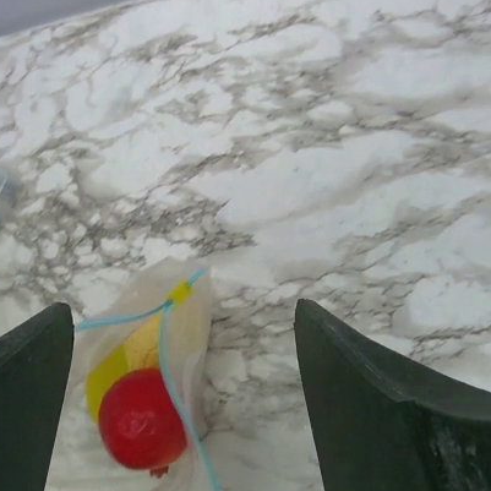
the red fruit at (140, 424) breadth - 5.7cm.
